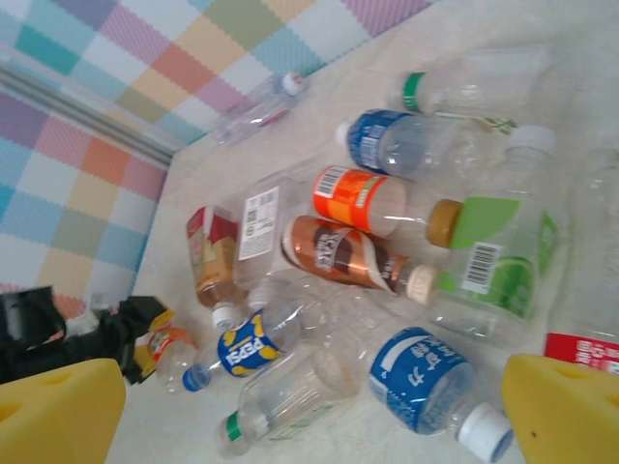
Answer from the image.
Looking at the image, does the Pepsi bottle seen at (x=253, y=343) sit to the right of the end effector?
No.
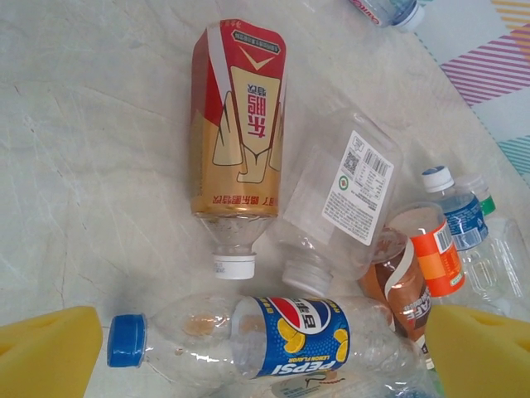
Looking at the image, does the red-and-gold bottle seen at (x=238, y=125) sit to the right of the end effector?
No.
